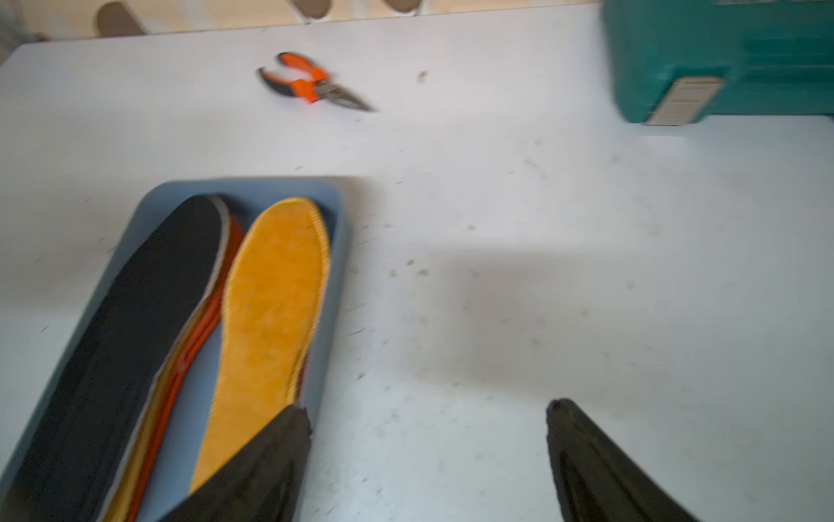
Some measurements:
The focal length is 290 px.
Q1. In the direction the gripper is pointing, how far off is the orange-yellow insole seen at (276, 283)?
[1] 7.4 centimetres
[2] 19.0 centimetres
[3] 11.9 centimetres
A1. [3] 11.9 centimetres

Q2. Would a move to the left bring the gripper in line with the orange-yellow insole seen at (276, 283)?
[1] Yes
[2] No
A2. [1] Yes

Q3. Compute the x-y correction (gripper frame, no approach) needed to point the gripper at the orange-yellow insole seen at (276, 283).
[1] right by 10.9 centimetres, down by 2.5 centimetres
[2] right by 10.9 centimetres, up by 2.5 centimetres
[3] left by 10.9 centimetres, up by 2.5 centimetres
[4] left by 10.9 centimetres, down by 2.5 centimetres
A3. [4] left by 10.9 centimetres, down by 2.5 centimetres

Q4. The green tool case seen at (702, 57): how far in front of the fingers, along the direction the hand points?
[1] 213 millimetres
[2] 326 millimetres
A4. [1] 213 millimetres

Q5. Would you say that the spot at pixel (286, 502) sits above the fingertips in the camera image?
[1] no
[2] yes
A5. [1] no

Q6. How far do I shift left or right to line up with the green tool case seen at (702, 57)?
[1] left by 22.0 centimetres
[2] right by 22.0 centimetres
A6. [2] right by 22.0 centimetres

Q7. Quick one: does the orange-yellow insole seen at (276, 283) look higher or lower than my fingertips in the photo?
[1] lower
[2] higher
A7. [2] higher

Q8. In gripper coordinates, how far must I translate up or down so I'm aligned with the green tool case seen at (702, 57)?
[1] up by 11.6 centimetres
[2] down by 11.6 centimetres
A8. [1] up by 11.6 centimetres

